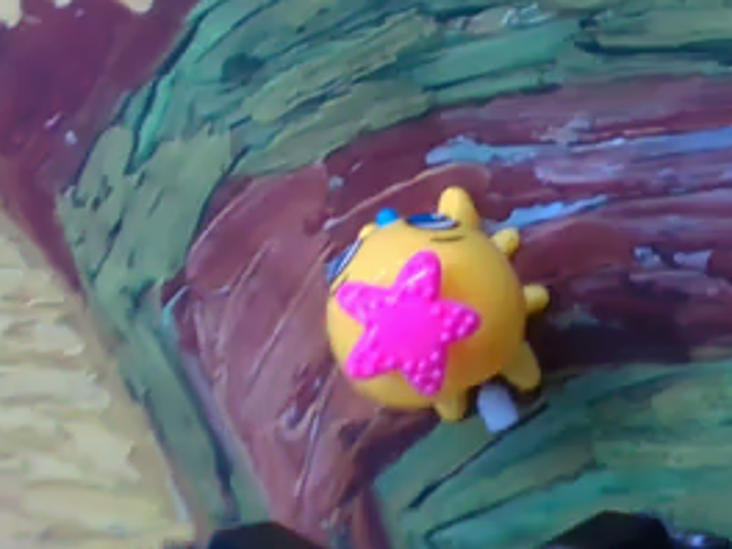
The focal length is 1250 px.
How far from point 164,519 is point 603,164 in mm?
151

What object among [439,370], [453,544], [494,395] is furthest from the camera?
[453,544]

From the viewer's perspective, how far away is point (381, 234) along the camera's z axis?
0.916 feet

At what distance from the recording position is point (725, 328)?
32.2 centimetres

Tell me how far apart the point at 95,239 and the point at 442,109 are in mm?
101

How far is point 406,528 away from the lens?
1.103ft

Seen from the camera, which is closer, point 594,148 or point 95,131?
point 594,148

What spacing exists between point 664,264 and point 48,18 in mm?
181

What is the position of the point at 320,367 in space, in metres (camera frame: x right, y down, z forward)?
(-0.012, 0.025, 0.339)

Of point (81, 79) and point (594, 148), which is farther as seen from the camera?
point (81, 79)

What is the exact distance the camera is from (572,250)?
12.92 inches

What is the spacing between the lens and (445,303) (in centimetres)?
26.5

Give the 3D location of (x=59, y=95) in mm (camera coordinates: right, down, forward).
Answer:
(-84, -49, 350)

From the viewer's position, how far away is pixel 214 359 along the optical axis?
344 mm

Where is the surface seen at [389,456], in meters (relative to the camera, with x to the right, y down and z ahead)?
(0.006, 0.048, 0.337)

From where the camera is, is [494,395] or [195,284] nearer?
[494,395]

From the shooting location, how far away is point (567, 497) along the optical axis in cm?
33.0

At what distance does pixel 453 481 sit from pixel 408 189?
0.078m

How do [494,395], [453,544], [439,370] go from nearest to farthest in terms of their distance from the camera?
[439,370] < [494,395] < [453,544]

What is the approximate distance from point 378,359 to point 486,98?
0.098 metres

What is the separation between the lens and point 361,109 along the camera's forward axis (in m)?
0.335

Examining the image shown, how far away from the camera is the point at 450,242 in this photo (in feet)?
0.899

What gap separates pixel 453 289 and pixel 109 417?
0.125 meters
